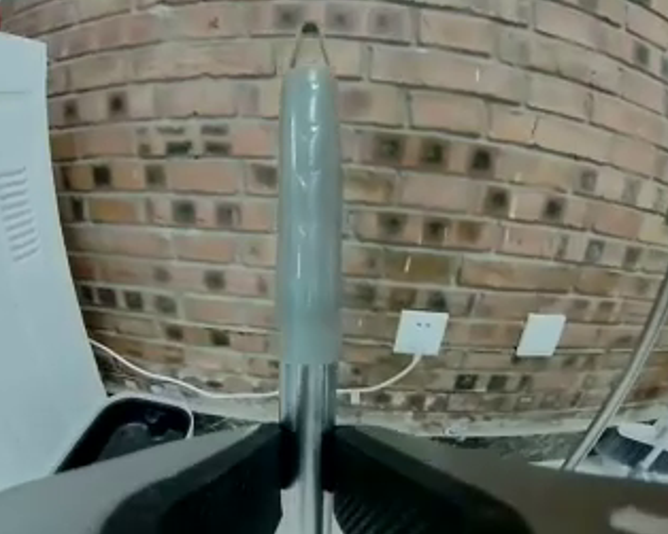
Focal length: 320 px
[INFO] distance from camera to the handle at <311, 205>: 0.093 meters
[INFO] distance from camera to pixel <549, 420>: 0.684 meters
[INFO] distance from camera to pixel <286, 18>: 0.390 meters
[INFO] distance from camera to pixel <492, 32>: 0.395 meters
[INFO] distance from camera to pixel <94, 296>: 0.563 meters
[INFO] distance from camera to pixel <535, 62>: 0.409 meters
